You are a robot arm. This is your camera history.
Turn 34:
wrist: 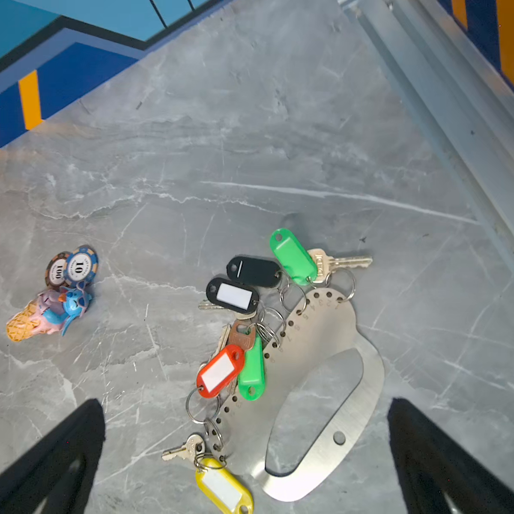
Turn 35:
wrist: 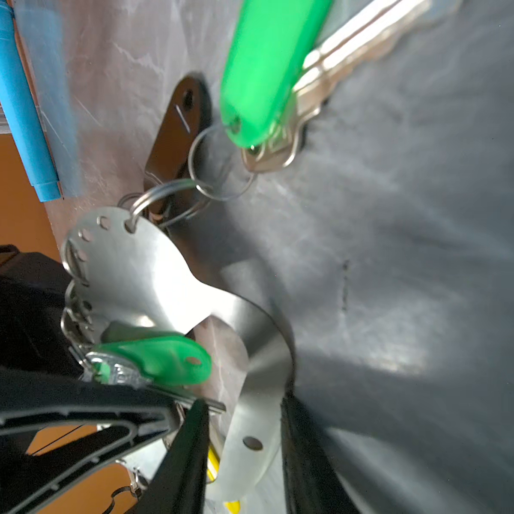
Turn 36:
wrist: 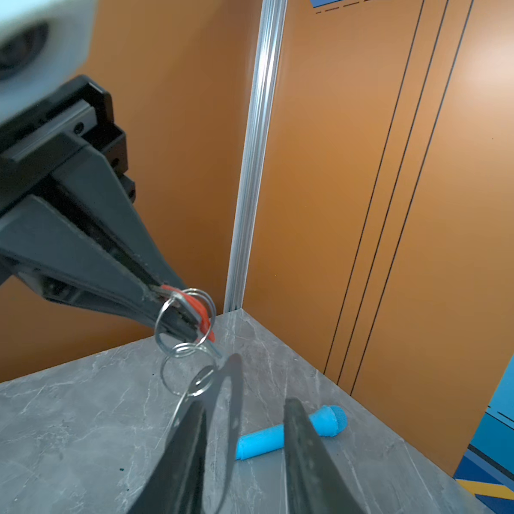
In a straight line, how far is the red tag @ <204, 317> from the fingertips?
Approx. 37 millimeters
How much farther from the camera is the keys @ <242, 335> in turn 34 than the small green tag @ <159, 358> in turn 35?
138 millimeters
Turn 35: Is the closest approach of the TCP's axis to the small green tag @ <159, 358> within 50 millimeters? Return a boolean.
True
